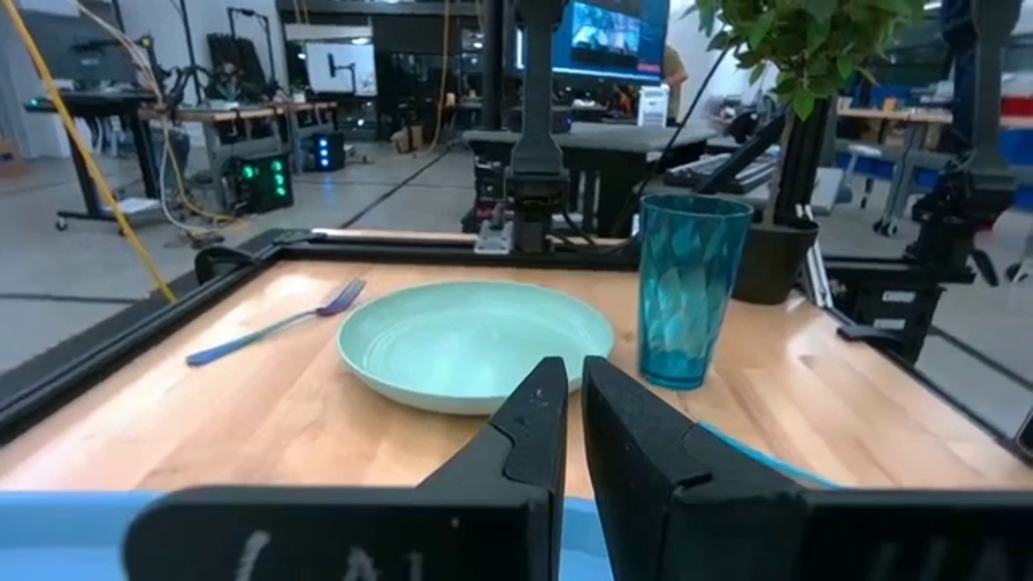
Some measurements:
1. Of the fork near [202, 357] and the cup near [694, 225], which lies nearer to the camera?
cup
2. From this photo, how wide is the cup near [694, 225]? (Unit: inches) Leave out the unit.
2.8
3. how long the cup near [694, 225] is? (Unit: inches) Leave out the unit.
6.5
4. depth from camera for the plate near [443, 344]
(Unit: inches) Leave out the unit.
20.0
